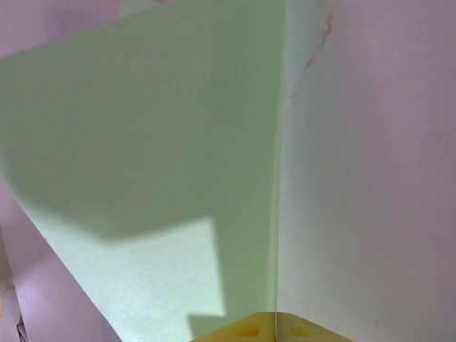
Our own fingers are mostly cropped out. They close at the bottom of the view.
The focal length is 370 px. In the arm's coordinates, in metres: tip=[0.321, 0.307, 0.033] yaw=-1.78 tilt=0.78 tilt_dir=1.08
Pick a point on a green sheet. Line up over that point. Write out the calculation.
Green sheet: pixel (129, 132)
Spot straight below the gripper: (322, 301)
Offset right in the picture ≈ -0.077 m
Offset up in the picture ≈ 0.045 m
Picture right, in the arm's axes = (cos(yaw), sin(yaw)) = (cos(-1.78), sin(-1.78)) = (-0.208, -0.978)
Picture up, in the arm's axes = (-sin(yaw), cos(yaw)) = (0.978, -0.208)
Move = offset right × picture right + offset up × picture up = -0.077 × (-0.208, -0.978) + 0.045 × (0.978, -0.208) = (0.060, 0.066) m
New position = tip + move = (0.321, 0.307) + (0.060, 0.066) = (0.381, 0.373) m
Distance to move = √(0.060² + 0.066²) = 0.089 m
Lined up before moving (within 0.02 m)? 0.089 ≥ 0.02, so no
